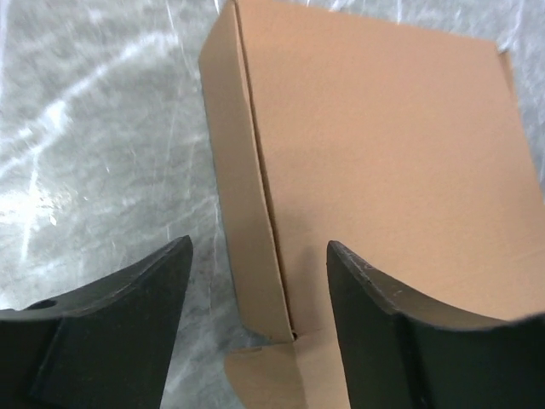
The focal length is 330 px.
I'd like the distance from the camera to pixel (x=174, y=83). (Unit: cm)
I'd say 21.7 cm.
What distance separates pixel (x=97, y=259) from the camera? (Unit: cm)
Roughly 18.7 cm.
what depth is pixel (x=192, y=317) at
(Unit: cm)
20.8 cm from the camera.
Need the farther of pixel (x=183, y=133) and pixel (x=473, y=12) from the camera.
It would be pixel (x=473, y=12).
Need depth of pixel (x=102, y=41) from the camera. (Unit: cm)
Roughly 19.9 cm from the viewpoint.
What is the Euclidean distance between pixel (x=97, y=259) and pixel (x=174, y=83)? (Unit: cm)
Roughly 12.0 cm.
